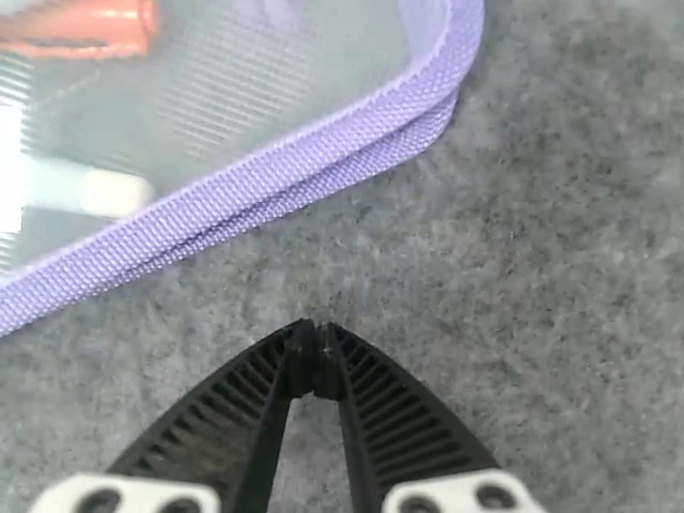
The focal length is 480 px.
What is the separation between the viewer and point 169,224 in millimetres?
121

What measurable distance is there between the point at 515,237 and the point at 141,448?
0.100m

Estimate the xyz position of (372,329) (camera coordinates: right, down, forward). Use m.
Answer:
(0.005, 0.019, 0.127)

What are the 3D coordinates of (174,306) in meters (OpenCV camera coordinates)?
(-0.046, 0.013, 0.125)

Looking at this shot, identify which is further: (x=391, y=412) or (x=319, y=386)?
(x=319, y=386)

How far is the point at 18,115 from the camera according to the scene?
12.5 centimetres

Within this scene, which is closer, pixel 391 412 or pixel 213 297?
pixel 391 412

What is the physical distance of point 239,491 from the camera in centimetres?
7.4

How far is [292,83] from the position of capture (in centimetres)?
12.9

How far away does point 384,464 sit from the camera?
0.081 meters

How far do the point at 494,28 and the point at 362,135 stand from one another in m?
0.049

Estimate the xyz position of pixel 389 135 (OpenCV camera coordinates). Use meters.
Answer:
(0.010, -0.032, 0.128)

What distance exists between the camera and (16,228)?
12.3cm

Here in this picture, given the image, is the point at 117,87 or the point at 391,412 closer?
the point at 391,412

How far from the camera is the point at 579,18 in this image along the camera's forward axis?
134 mm

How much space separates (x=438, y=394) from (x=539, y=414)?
0.027m

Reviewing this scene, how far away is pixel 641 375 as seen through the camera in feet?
0.423

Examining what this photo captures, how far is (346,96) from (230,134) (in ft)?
0.107

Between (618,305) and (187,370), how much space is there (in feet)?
0.378

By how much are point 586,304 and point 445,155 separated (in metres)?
0.055

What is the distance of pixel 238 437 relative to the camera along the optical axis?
0.282ft
